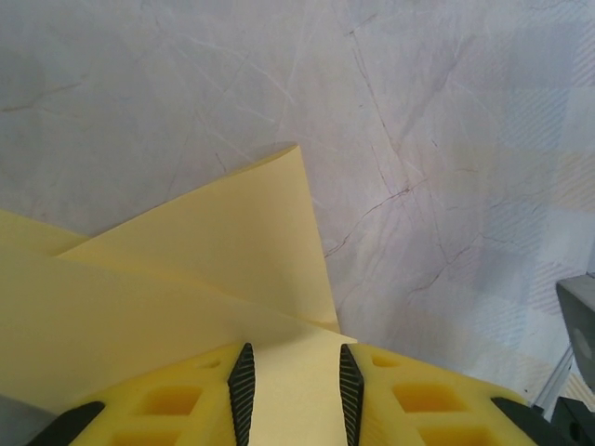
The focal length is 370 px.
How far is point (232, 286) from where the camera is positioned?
8.7 centimetres

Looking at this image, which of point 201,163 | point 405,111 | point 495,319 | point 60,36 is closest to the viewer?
point 60,36

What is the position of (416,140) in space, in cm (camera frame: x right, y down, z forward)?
(4.4, -3.0, 12.9)

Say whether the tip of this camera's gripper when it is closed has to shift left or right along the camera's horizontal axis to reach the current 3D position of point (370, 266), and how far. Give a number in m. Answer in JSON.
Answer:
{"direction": "right", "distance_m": 0.026}

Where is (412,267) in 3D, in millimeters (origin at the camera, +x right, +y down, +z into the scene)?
(48, 17, 147)

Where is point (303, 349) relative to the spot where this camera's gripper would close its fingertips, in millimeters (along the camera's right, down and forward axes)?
(3, 2, 16)

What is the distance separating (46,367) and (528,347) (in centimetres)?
38.6

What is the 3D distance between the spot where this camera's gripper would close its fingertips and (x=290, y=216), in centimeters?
3.7

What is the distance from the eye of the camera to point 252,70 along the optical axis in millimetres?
78

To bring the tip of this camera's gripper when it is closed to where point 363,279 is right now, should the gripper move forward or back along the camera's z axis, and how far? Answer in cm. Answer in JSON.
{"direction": "forward", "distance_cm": 3.1}

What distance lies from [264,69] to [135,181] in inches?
1.48

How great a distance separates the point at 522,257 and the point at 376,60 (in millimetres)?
217

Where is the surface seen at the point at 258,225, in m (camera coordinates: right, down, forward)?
(-0.008, 0.000, 0.088)

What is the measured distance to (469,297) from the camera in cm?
19.8

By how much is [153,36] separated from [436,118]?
4.18 inches

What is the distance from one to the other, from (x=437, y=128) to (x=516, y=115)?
87 millimetres

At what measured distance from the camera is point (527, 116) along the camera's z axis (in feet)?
0.668

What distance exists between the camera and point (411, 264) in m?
0.145

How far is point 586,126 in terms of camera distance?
12.23 inches

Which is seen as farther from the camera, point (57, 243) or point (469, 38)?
point (469, 38)

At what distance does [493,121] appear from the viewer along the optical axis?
0.172 meters

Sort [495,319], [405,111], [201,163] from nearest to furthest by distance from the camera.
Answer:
[201,163], [405,111], [495,319]

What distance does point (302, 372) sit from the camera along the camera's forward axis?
11.0 cm

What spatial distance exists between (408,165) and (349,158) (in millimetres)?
33

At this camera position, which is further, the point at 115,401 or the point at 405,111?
the point at 405,111

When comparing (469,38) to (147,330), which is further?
(469,38)

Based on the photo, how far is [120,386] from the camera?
6.8 cm
